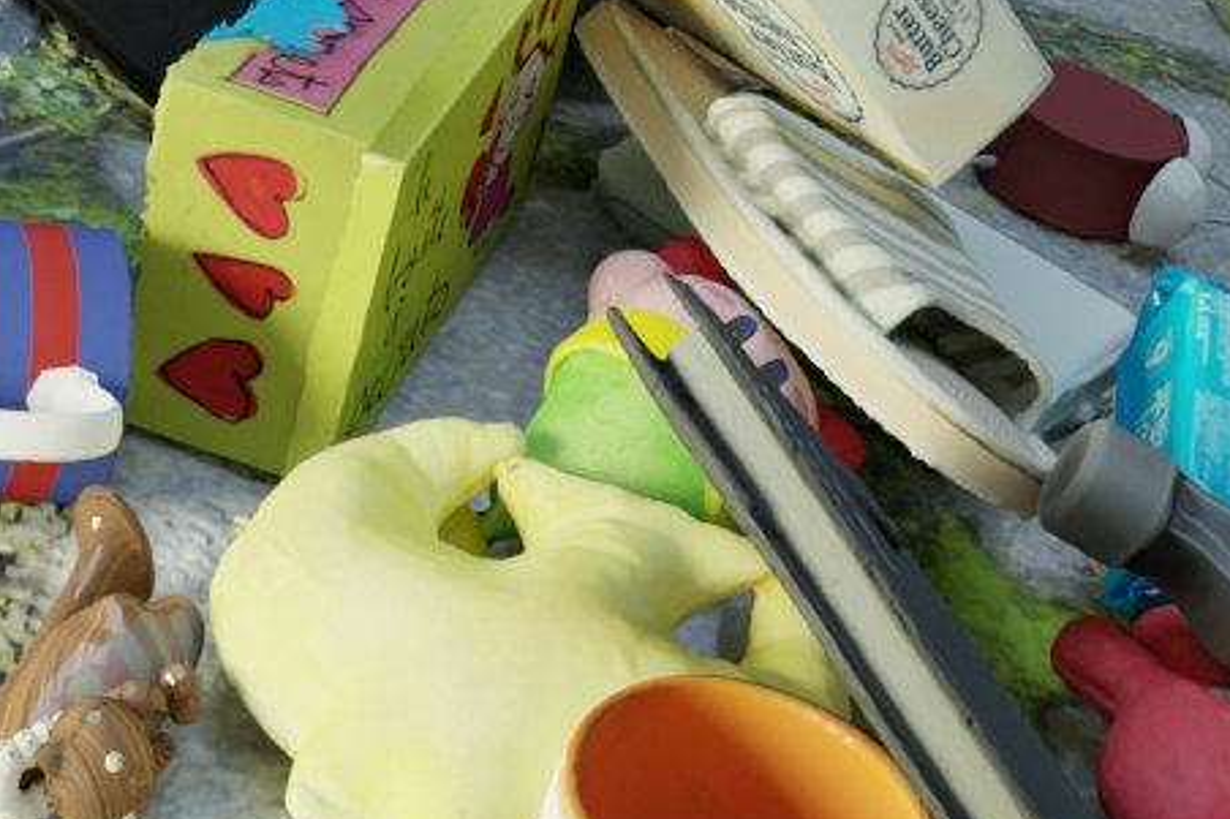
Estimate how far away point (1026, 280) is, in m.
0.88
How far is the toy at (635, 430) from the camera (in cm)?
74.3
